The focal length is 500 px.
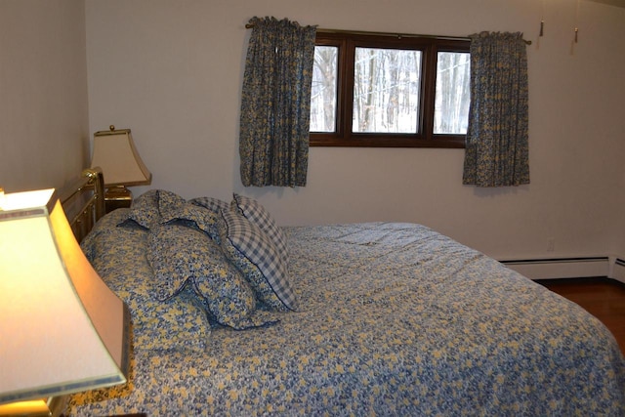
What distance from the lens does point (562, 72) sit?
13.5 feet

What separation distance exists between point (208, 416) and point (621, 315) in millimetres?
3445

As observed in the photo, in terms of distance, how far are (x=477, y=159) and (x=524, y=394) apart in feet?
8.67

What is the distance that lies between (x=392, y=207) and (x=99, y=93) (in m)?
2.30

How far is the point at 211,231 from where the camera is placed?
200 centimetres

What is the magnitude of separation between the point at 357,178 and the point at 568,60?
6.70ft

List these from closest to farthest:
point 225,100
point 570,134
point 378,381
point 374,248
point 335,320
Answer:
point 378,381 → point 335,320 → point 374,248 → point 225,100 → point 570,134

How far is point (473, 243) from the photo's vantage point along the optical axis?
419cm

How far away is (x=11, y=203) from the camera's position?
770 millimetres

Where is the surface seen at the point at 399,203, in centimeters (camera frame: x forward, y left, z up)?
(400, -70, 4)

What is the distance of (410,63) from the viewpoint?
12.8 feet

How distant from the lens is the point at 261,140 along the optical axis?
11.5 feet

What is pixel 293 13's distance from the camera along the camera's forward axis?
3543mm

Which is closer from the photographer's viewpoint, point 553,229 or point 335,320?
point 335,320

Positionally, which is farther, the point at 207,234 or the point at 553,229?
the point at 553,229

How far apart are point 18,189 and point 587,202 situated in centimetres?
438

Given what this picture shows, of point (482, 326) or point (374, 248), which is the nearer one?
point (482, 326)

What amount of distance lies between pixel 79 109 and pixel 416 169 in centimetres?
244

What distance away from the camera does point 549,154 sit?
420 cm

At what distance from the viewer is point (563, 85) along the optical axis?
414 cm

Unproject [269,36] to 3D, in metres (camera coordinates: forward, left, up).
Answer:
(3.44, 0.30, 1.18)

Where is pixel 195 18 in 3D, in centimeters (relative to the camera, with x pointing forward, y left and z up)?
(341, 80, 130)

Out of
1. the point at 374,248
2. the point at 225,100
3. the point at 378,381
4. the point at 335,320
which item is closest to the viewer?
the point at 378,381
